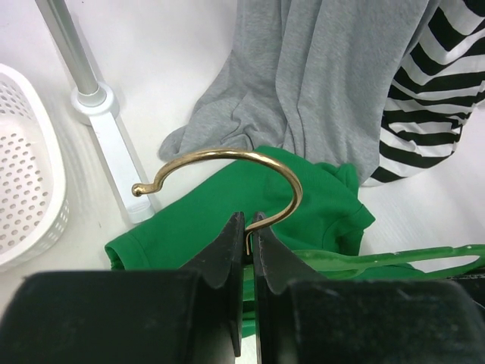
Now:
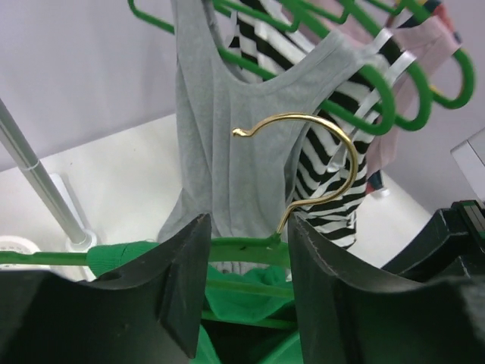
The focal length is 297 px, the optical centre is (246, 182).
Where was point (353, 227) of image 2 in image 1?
[459, 132]
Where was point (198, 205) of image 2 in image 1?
[251, 74]
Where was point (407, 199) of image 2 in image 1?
out of view
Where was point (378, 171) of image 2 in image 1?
out of view
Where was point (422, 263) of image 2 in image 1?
moved
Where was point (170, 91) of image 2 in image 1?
out of view
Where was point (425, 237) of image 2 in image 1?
moved
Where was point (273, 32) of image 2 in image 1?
out of view
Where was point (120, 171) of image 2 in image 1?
[147, 21]
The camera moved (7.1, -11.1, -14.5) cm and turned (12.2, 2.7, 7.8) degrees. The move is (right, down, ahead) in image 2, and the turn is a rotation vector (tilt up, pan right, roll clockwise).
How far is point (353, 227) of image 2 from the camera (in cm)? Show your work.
Match in image 1: (459, 132)
Lens distortion: small
Corrected for the turn = (459, 132) rotated by (-12.2, -2.7, -7.8) degrees = (430, 170)
Disparity in x = 430 - 353 = 77 px
Pixels from centre = 430 - 246 = 184 px
Depth = (focal length × move right - pixels from centre × move ahead) / disparity = (297 × 7.1 - 184 × (-14.5)) / 77 = (2108.7 - (-2668)) / 77 = 4776.7 / 77 = 62.0 cm
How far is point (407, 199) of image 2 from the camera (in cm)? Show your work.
Match in image 1: out of view, so can't triangulate
Estimated depth ≈ 73.6 cm
